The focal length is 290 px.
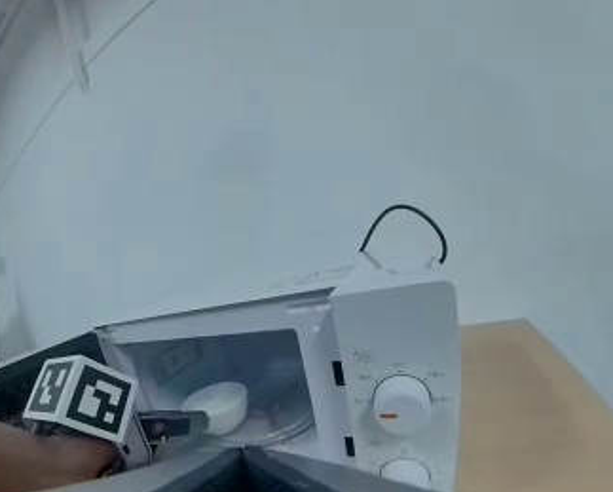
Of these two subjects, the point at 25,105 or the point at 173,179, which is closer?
the point at 173,179

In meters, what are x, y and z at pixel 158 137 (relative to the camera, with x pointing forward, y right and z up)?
(0.898, -0.489, 0.391)

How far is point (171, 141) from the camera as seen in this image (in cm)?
88.3

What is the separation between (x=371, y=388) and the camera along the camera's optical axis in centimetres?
17.9

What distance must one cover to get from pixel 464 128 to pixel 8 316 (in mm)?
2929

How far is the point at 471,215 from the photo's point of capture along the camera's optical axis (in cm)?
67.2

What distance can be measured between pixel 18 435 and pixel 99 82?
1346mm

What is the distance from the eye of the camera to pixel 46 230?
46.00 inches

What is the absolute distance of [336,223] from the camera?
0.764 meters

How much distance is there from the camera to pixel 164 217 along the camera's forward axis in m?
0.922

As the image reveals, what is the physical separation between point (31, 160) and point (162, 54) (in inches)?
42.24

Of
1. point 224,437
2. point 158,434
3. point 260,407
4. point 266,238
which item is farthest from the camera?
point 266,238

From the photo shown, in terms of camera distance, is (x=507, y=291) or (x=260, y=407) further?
(x=507, y=291)

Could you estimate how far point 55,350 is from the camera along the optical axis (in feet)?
0.800

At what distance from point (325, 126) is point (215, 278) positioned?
553 millimetres

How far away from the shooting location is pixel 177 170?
887 millimetres

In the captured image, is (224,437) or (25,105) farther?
(25,105)

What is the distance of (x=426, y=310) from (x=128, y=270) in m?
1.145

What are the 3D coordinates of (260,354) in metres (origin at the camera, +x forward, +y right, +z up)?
(0.534, -0.087, -0.213)

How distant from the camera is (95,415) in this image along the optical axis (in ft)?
0.556

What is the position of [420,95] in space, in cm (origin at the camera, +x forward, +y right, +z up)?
(67.8, 28.0, 36.5)

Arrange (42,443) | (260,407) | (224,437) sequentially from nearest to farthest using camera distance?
(42,443) < (224,437) < (260,407)

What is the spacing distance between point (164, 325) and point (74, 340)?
5.38 inches
